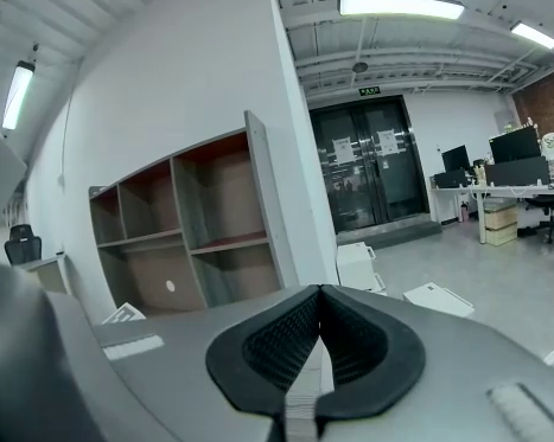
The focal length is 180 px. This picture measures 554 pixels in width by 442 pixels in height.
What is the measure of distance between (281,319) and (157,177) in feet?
2.44

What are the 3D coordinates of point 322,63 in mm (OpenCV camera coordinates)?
(478, -2032, 1739)

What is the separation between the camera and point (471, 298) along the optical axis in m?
0.87

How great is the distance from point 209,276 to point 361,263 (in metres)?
1.04

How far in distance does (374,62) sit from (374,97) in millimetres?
1089

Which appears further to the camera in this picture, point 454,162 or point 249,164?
point 454,162

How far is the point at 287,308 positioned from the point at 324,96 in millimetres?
3281

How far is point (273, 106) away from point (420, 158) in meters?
3.27

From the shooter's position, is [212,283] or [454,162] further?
[454,162]

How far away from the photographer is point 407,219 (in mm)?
2671

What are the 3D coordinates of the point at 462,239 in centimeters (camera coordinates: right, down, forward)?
(256.9, 36.9, 170.3)

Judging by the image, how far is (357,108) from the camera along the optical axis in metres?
2.66

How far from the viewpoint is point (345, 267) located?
1229mm

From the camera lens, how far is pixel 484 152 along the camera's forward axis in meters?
1.85

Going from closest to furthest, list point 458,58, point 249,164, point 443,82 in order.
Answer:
point 249,164 < point 458,58 < point 443,82

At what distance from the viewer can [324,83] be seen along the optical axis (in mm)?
2332

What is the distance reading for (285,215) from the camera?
540 millimetres

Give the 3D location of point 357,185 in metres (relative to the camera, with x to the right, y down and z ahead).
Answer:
(1.407, -0.618, 2.876)

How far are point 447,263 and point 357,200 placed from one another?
5.883 ft

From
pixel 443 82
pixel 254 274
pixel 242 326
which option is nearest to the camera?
pixel 242 326

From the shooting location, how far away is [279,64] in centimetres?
47.8

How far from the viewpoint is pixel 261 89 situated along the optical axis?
19.94 inches

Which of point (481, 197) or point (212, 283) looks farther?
point (481, 197)
